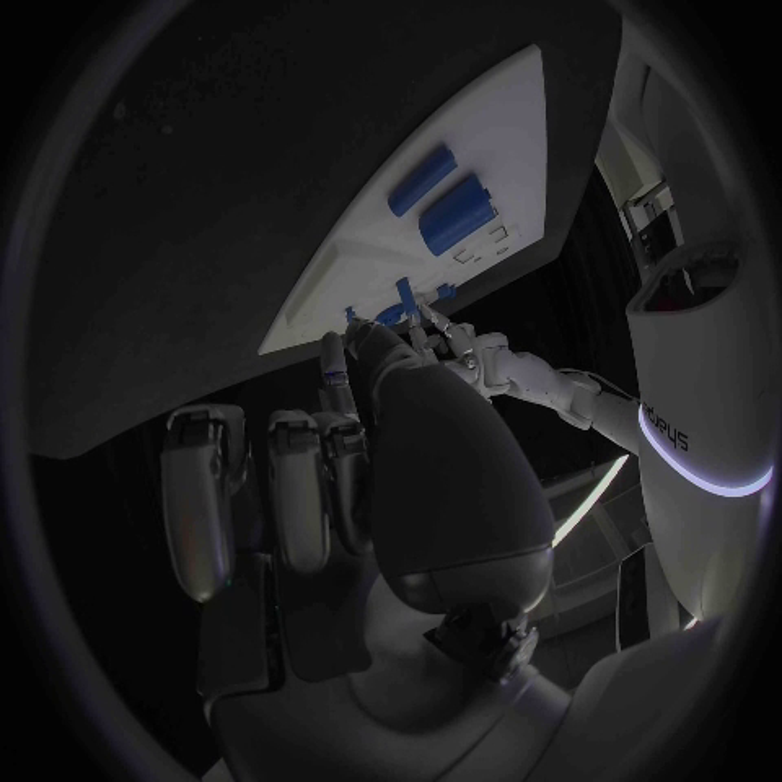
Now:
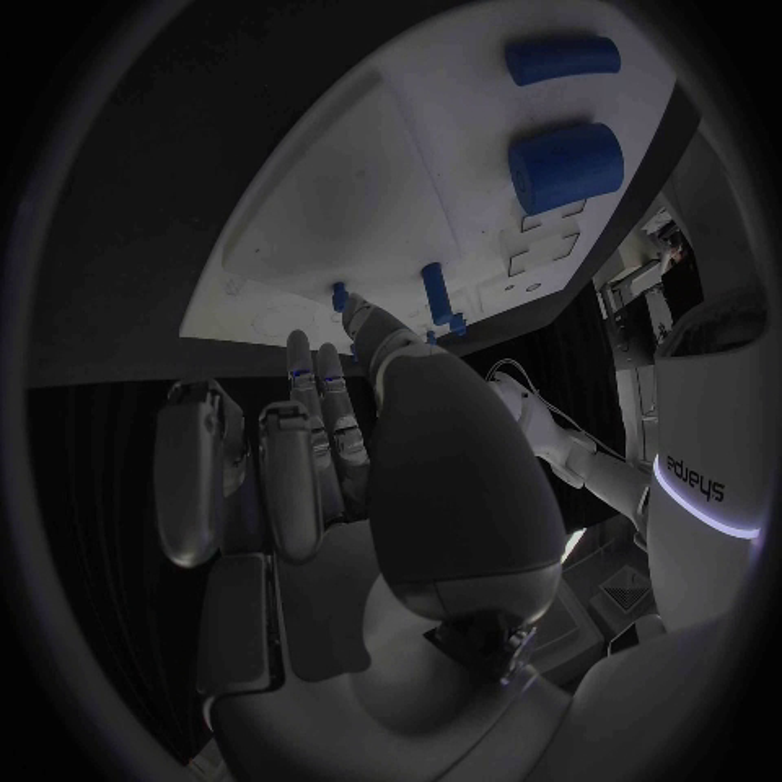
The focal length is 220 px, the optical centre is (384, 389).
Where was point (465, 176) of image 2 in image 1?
[394, 243]
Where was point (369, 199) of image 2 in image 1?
[344, 283]
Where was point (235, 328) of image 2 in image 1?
[287, 342]
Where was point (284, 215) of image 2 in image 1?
[307, 304]
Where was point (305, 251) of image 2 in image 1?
[321, 308]
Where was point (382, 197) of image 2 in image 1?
[351, 279]
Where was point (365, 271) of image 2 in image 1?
[357, 298]
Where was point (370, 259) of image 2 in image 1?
[358, 295]
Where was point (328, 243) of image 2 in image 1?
[331, 301]
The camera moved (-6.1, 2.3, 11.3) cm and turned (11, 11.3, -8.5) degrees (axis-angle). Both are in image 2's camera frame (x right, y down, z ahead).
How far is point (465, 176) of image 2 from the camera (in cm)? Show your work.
Match in image 1: (394, 243)
Lens distortion: too large to triangulate
Estimated depth ≈ 9.6 cm
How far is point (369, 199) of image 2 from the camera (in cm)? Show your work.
Match in image 1: (344, 283)
Lens distortion: too large to triangulate
Estimated depth ≈ 9.2 cm
